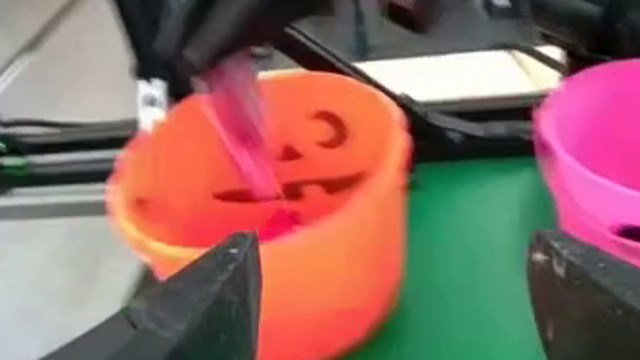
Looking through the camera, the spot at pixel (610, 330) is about 7.9 cm away.
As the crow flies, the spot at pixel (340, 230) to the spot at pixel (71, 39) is 318.6 cm.
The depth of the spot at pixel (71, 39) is 314.2 cm.
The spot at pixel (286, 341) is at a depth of 36.4 cm.
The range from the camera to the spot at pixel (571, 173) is 34.6 cm.
